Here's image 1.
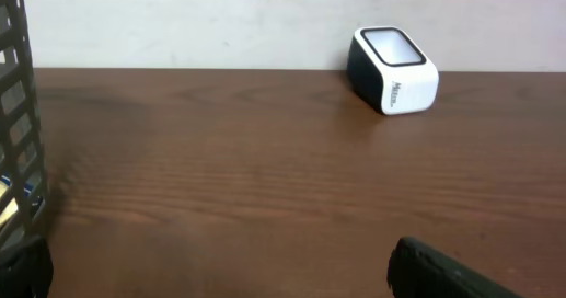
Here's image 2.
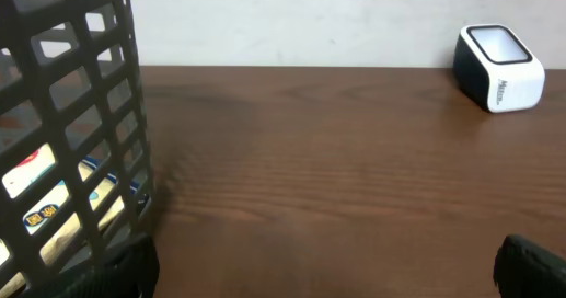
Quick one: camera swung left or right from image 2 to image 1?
right
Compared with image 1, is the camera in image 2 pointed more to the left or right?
left
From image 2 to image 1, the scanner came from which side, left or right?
right
